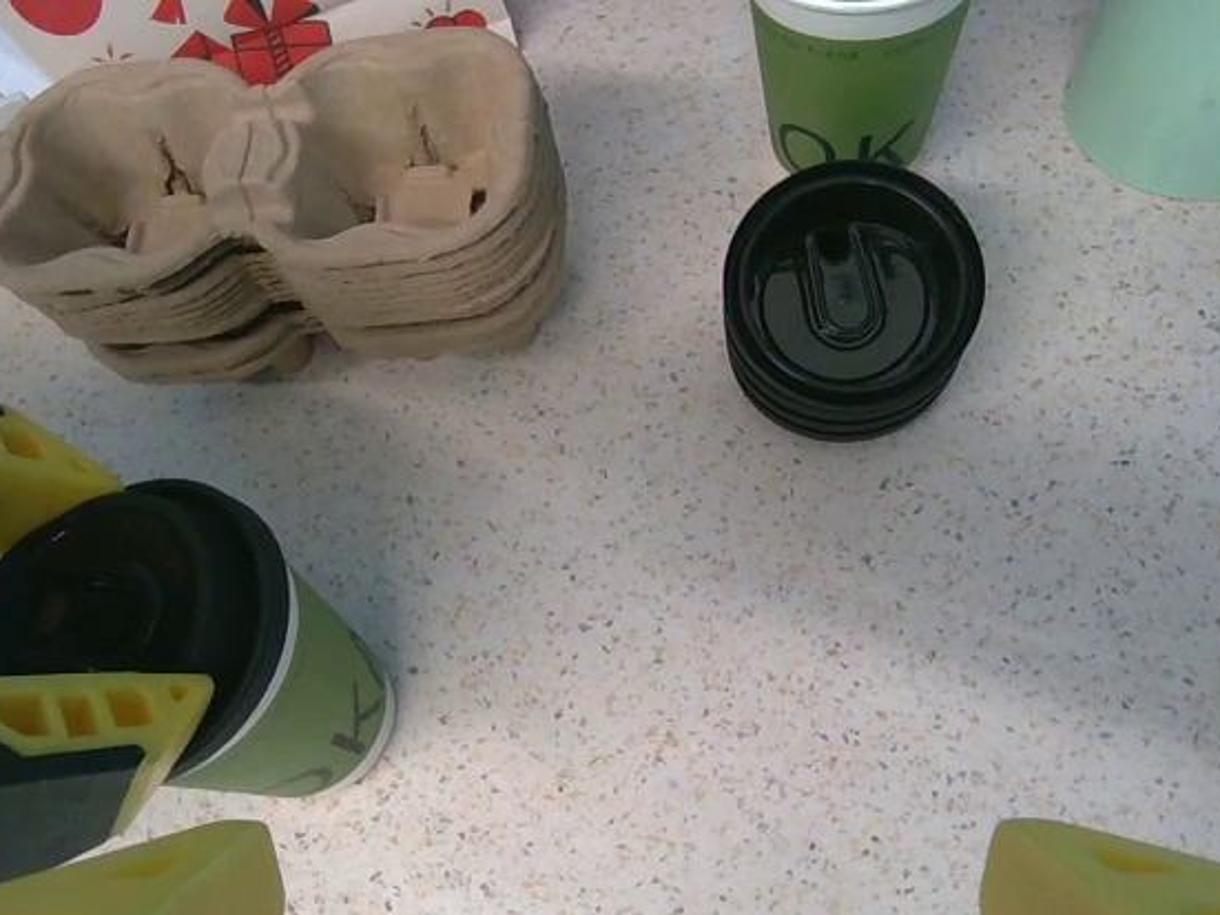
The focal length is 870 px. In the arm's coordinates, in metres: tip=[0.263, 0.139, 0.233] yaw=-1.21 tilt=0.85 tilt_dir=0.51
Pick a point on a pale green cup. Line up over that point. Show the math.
Pale green cup: pixel (1192, 94)
Going straight down, the gripper lands at: (736, 880)
Offset right in the picture ≈ 0.186 m
Offset up in the picture ≈ 0.266 m
Picture right, in the arm's axes = (cos(yaw), sin(yaw)) = (cos(-1.21), sin(-1.21)) = (0.353, -0.936)
Picture up, in the arm's axes = (-sin(yaw), cos(yaw)) = (0.936, 0.353)
Move = offset right × picture right + offset up × picture up = 0.186 × (0.353, -0.936) + 0.266 × (0.936, 0.353) = (0.315, -0.080) m
New position = tip + move = (0.263, 0.139) + (0.315, -0.080) = (0.578, 0.059) m
Distance to move = √(0.315² + (-0.080)²) = 0.325 m
Lined up before the move (within 0.02 m)? 0.325 ≥ 0.02, so no
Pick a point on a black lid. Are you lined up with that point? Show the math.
Black lid: pixel (851, 282)
Going straight down, the gripper lands at: (736, 880)
Offset right in the picture ≈ 0.056 m
Offset up in the picture ≈ 0.203 m
Picture right, in the arm's axes = (cos(yaw), sin(yaw)) = (cos(-1.21), sin(-1.21)) = (0.353, -0.936)
Picture up, in the arm's axes = (-sin(yaw), cos(yaw)) = (0.936, 0.353)
Move = offset right × picture right + offset up × picture up = 0.056 × (0.353, -0.936) + 0.203 × (0.936, 0.353) = (0.210, 0.019) m
New position = tip + move = (0.263, 0.139) + (0.210, 0.019) = (0.473, 0.158) m
Distance to move = √(0.210² + 0.019²) = 0.211 m
Lined up (within 0.02 m)? 0.211 ≥ 0.02, so no
